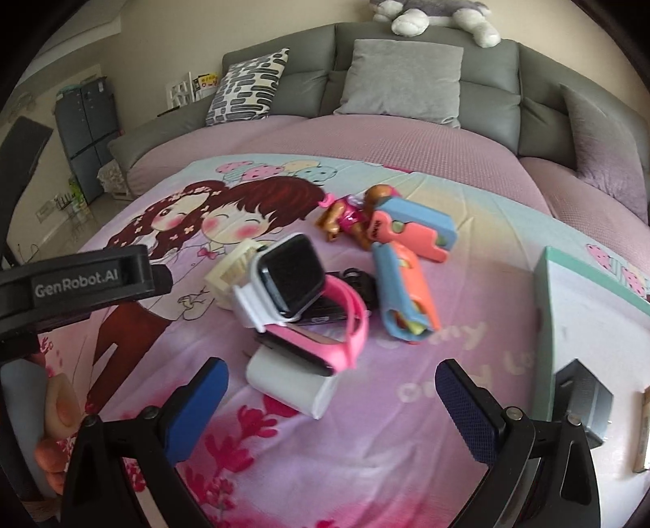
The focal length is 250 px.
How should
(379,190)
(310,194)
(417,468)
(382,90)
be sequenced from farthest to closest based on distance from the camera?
(382,90) > (310,194) > (379,190) > (417,468)

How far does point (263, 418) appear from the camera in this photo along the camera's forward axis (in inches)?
4.81

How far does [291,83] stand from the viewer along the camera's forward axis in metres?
0.818

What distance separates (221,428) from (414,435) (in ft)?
0.353

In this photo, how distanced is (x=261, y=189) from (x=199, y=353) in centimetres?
22.4

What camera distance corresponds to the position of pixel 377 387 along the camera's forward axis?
132 millimetres

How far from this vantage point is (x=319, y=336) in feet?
0.369

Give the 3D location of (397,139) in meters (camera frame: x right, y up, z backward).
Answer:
(0.145, 0.314, -0.451)

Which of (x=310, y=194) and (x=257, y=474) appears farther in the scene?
(x=310, y=194)

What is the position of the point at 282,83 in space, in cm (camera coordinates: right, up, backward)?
(-20.9, 90.2, -82.5)

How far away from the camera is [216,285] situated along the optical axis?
159 mm

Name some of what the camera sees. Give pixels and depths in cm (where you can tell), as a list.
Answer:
- teal-edged box [589, 325]
- cartoon blanket [467, 337]: 14.6 cm
- sofa [406, 134]: 47.5 cm

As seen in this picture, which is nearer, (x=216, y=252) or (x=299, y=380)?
(x=299, y=380)

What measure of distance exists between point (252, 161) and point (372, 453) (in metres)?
0.448

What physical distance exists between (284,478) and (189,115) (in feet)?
5.195

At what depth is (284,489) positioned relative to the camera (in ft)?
0.310

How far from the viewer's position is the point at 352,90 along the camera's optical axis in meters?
0.633

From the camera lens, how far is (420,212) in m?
0.174
